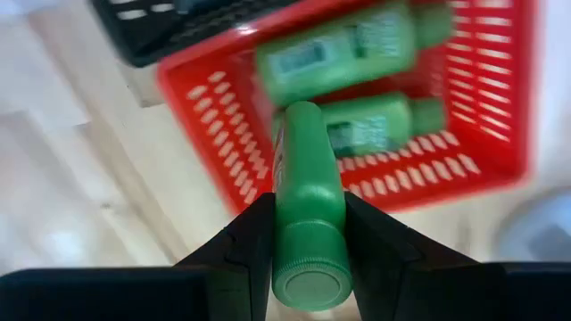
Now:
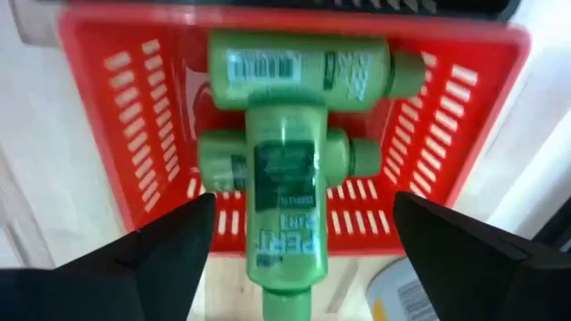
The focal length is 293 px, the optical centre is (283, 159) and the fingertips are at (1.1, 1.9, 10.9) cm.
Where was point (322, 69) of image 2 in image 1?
[350, 43]
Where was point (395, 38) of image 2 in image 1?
out of view
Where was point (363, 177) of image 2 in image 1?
[432, 132]
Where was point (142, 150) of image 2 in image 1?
[231, 155]
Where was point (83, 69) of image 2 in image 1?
[177, 103]
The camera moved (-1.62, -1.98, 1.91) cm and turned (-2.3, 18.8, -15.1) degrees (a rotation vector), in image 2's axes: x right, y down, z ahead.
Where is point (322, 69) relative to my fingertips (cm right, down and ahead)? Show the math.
In image 1: (350, 43)
Lens distortion: small
With the camera's turn undone = (350, 43) rotated by (2.3, -18.8, 15.1) degrees = (283, 42)
Parallax in x = 283 - 322 = -39 px
Pixels from centre = 283 - 283 = 0 px
Depth = (focal length * move right - pixels from centre * move ahead) / parallax = (293 * (-1.62) - 0 * 1.91) / (-39) = (-474.66 - 0) / (-39) = -474.66 / (-39) = 12.2 cm
Right of the camera = (x - centre x) * depth / focal length = (322 - 283) * 12.2 / 293 = 1.6 cm
Down from the camera = (y - centre y) * depth / focal length = (69 - 159) * 12.2 / 293 = -3.7 cm
From the fingertips = (right, down, depth) - fingertips = (1.6, -3.7, 12.2) - (1.1, 1.9, 10.9) = (0.5, -5.6, 1.3) cm
Would closing now pinch that exact spot? no
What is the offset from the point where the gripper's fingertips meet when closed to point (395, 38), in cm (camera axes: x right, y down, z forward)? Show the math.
In image 1: out of view, so can't triangulate
Depth by eye ~ 13.5 cm
Right of the camera = (x - centre x) * depth / focal length = (395 - 283) * 13.5 / 293 = 5.2 cm
Down from the camera = (y - centre y) * depth / focal length = (38 - 159) * 13.5 / 293 = -5.6 cm
From the fingertips = (right, down, depth) - fingertips = (5.2, -5.6, 13.5) - (1.1, 1.9, 10.9) = (4.1, -7.5, 2.6) cm
Would closing now pinch that exact spot? no
